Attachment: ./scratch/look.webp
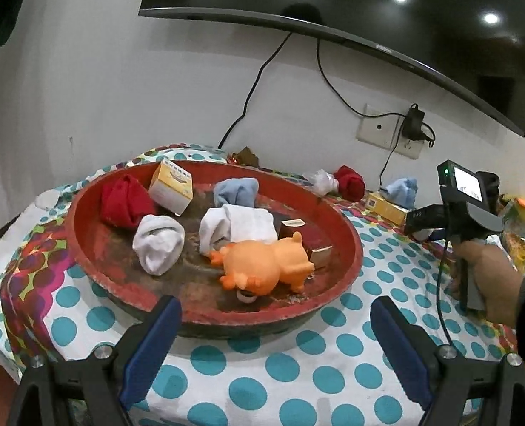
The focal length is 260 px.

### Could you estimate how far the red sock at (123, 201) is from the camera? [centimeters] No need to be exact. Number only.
24

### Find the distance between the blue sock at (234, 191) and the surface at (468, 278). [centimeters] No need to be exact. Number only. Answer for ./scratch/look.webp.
31

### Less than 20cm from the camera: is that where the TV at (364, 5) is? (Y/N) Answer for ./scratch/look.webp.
N

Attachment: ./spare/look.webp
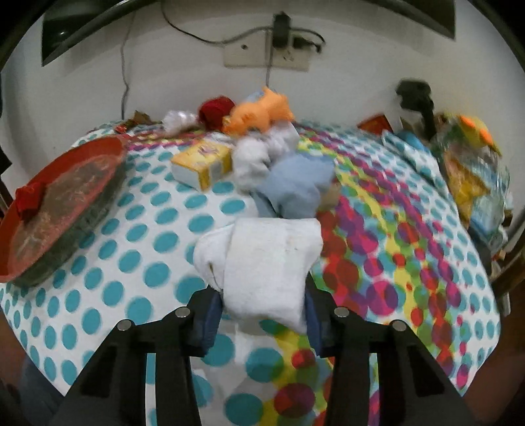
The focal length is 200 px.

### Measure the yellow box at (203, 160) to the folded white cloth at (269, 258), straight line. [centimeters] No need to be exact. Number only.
16

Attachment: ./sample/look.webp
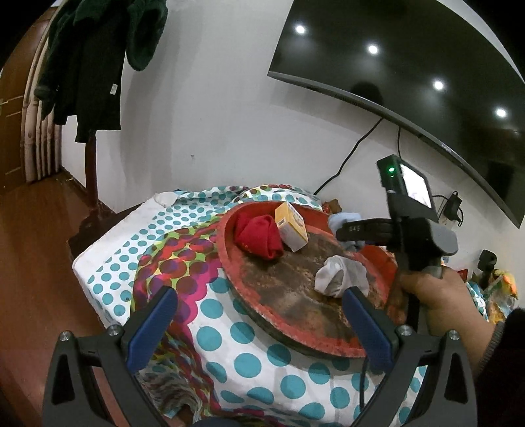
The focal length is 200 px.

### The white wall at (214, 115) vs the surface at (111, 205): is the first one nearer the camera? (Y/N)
Y

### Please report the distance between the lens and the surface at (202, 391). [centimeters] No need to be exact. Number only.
20

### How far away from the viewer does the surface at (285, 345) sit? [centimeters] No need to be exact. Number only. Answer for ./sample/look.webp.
18

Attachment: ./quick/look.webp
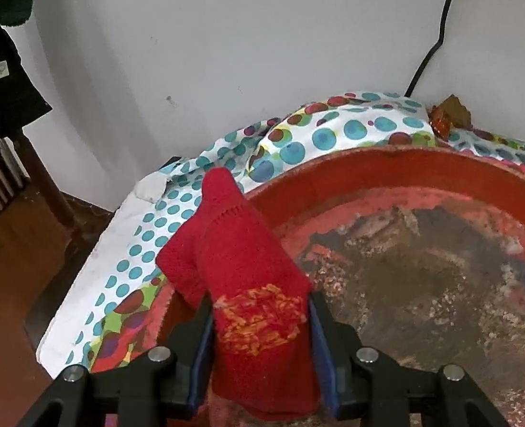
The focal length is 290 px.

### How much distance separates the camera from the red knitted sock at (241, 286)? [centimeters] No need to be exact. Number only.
10

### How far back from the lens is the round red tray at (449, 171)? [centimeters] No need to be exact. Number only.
22

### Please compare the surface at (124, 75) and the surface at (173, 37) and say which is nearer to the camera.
surface at (173, 37)

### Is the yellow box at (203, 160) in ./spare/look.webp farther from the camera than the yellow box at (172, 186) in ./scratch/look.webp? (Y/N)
N

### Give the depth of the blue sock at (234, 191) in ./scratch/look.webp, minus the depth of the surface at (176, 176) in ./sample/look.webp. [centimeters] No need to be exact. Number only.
-43

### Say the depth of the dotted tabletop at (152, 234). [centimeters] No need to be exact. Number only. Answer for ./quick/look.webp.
47

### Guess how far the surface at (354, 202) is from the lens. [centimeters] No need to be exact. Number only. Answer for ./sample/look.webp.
54

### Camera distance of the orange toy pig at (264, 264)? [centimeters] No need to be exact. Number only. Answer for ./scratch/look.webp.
20

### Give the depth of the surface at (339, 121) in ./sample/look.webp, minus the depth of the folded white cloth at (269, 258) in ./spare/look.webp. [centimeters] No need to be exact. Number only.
37

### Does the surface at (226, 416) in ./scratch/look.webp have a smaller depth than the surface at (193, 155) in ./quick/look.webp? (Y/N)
Y

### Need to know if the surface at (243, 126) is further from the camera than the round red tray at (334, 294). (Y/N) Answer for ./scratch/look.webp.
Y

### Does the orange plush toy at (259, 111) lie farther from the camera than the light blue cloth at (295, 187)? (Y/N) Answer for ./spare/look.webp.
Y

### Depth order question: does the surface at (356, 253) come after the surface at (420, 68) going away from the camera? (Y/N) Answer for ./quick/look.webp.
N

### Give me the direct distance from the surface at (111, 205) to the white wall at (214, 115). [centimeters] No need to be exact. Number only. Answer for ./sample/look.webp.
95

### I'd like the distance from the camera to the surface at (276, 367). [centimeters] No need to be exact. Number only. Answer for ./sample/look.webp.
15

